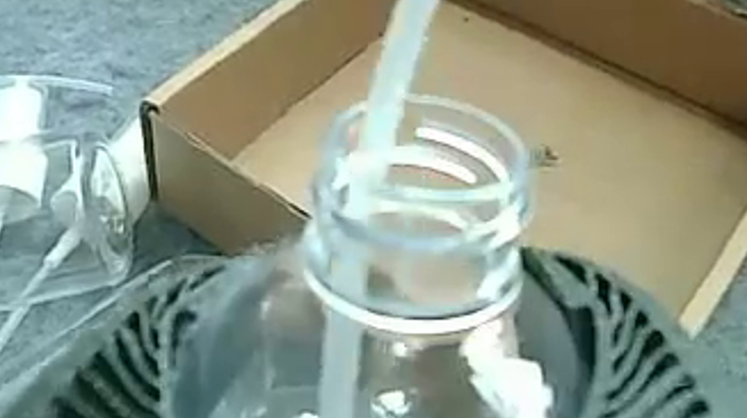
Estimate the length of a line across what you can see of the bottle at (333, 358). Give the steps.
True span ~ 4.0 cm
Opposite edges: (177, 358), (579, 358)
Span in pixels = 579 - 177 = 402 px
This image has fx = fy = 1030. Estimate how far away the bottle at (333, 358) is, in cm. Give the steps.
Depth = focal length * true span / span in pixels = 1030 * 4.0 / 402 = 10.2 cm
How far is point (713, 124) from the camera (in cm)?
35.6
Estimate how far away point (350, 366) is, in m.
0.102
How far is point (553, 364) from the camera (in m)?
0.102
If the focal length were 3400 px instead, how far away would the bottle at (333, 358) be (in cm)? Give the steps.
Depth = focal length * true span / span in pixels = 3400 * 4.0 / 402 = 33.8 cm
